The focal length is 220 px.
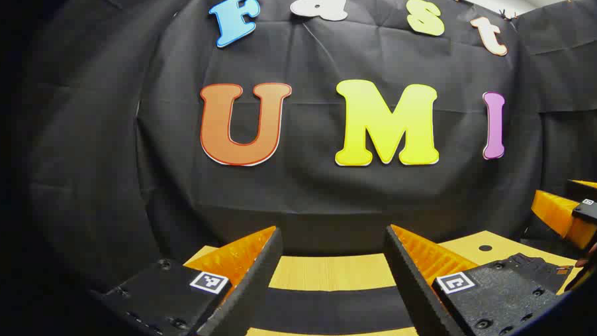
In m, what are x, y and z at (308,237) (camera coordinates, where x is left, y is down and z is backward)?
(-0.021, 0.233, -0.595)

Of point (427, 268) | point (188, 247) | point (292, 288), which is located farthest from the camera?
point (188, 247)

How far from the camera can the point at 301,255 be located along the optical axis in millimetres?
611

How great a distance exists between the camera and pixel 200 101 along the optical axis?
23.69 inches

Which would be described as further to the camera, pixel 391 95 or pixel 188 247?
pixel 188 247

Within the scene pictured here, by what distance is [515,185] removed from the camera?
538 mm

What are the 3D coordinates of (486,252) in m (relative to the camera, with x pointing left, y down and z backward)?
(-0.580, 0.350, -0.432)

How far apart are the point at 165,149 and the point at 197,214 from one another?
25.4 cm

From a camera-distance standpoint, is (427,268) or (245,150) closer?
(427,268)

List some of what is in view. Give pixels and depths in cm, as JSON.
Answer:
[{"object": "black cloth wall", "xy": [313, 187], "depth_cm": 57.9}]

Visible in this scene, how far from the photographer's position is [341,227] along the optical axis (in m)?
0.587

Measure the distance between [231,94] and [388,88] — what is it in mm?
478

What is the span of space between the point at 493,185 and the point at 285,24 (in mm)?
1025

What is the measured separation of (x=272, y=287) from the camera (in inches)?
17.41

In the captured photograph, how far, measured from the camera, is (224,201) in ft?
1.972

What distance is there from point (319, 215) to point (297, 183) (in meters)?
0.120

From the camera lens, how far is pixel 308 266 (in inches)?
21.97

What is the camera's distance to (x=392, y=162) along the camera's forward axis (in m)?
0.563
